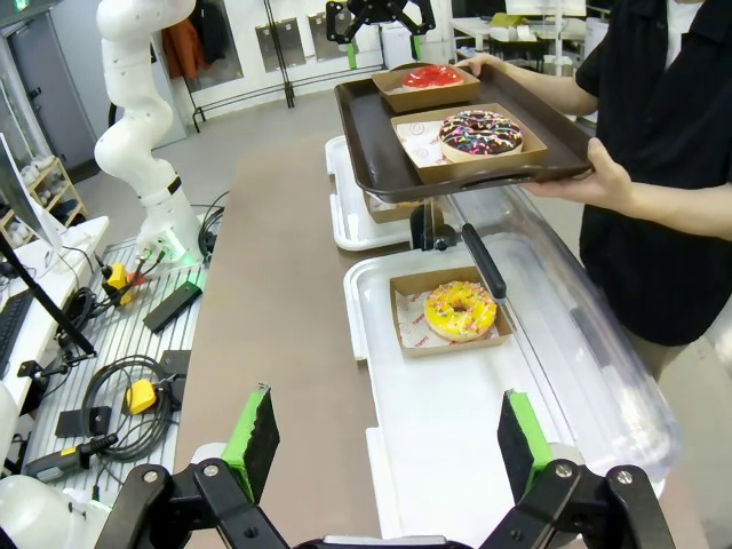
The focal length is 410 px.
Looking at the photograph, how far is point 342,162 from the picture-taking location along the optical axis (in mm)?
907

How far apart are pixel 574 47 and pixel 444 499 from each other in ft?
11.675

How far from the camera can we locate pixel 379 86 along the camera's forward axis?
60.9 cm

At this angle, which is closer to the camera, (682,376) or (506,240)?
(506,240)

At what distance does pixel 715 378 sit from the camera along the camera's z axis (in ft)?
4.035

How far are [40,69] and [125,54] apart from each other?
402.0 centimetres

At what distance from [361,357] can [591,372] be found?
291 mm

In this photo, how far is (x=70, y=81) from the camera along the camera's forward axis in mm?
3035

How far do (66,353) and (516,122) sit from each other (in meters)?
0.951

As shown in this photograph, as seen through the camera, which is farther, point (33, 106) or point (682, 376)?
point (33, 106)

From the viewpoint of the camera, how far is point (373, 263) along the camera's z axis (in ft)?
2.075

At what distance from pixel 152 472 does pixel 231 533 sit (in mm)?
34

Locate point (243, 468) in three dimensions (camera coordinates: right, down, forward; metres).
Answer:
(-0.036, 0.054, 0.109)

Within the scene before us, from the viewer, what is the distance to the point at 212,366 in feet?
1.863

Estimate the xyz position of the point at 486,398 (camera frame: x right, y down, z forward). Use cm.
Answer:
(14.0, 13.4, 46.3)

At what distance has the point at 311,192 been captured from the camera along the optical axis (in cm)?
86.7

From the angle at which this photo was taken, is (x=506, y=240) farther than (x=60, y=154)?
No

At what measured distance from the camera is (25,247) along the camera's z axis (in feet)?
3.758

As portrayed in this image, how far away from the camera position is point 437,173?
1.319 ft

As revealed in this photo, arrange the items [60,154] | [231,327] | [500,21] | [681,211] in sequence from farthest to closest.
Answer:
1. [60,154]
2. [500,21]
3. [231,327]
4. [681,211]

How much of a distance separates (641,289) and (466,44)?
3425mm

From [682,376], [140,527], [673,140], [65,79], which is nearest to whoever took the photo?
[140,527]

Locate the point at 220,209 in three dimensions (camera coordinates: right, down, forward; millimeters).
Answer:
(-403, -205, 1079)
